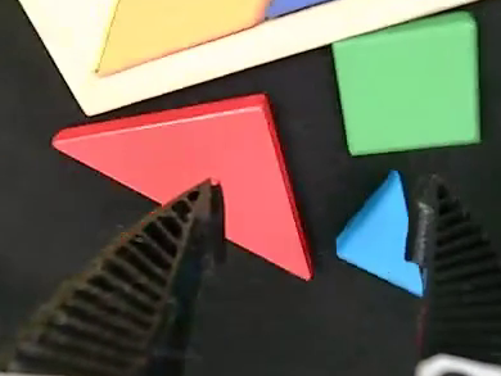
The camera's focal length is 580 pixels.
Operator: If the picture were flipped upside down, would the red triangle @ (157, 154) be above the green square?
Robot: yes
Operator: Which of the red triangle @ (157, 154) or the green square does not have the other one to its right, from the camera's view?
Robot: the green square
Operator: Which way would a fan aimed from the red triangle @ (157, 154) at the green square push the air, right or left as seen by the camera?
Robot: right
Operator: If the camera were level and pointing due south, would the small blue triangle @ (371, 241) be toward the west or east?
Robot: west
